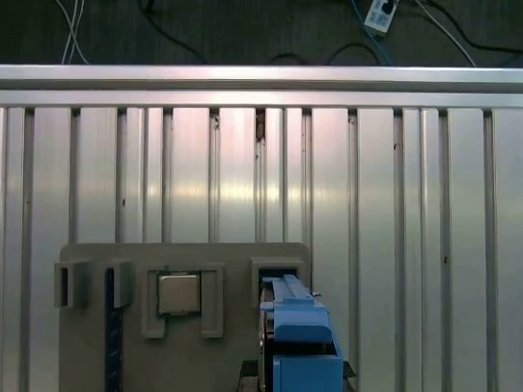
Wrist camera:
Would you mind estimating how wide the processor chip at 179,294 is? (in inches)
I'd estimate 1.3 inches.
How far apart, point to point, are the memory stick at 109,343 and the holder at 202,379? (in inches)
The distance is about 3.1 inches.
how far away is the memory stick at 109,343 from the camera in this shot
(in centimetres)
The memory stick at 109,343 sits about 29.4 centimetres away.
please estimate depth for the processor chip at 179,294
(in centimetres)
30.7 centimetres from the camera.
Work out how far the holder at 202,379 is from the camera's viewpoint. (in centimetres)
31.4 centimetres, roughly.
